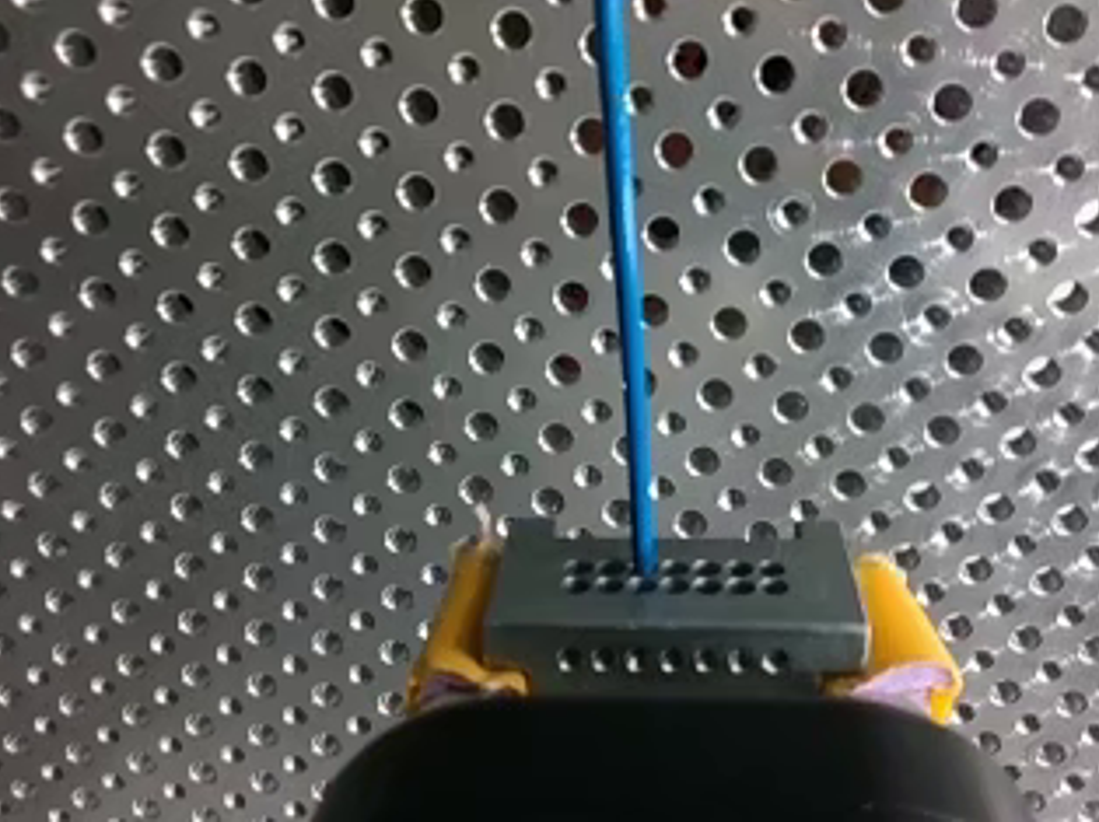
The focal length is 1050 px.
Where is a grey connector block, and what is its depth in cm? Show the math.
Pixel: (743, 620)
Edge pixels: (491, 608), (862, 608)
Size in the image = 862 - 491 = 371 px
Physical size ≈ 4.1 cm
Depth = focal length × physical size / size in the image = 1050 × 4.1 / 371 = 11.6 cm
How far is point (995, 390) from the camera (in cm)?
27.0
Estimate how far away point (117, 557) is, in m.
0.311
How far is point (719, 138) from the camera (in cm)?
24.6
